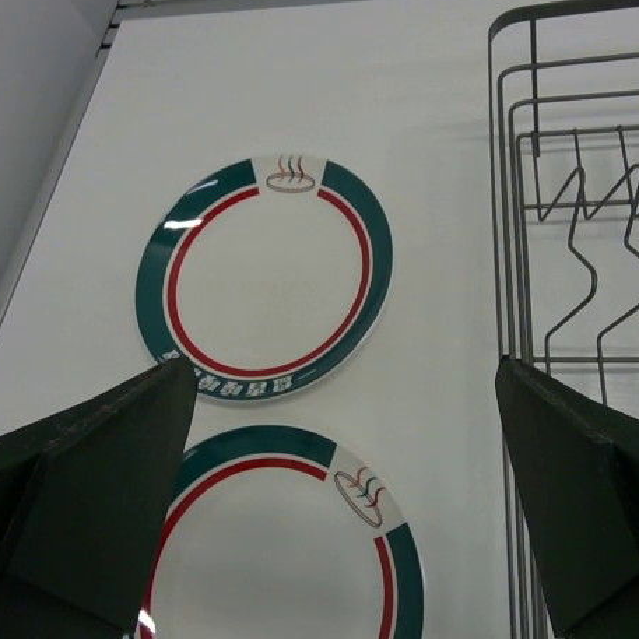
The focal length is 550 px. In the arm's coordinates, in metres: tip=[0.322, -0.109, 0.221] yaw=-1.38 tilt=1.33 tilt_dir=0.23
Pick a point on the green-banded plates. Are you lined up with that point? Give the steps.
Green-banded plates: pixel (264, 280)
Spot straight below the gripper: (409, 484)
Offset right in the picture ≈ -0.101 m
Offset up in the picture ≈ 0.150 m
Picture right, in the arm's axes = (cos(yaw), sin(yaw)) = (cos(-1.38), sin(-1.38)) = (0.190, -0.982)
Picture up, in the arm's axes = (-sin(yaw), cos(yaw)) = (0.982, 0.190)
Move = offset right × picture right + offset up × picture up = -0.101 × (0.190, -0.982) + 0.150 × (0.982, 0.190) = (0.128, 0.128) m
Goal = tip + move = (0.322, -0.109) + (0.128, 0.128) = (0.450, 0.019) m
Distance to move = √(0.128² + 0.128²) = 0.181 m
Lined up (within 0.02 m)? 0.181 ≥ 0.02, so no
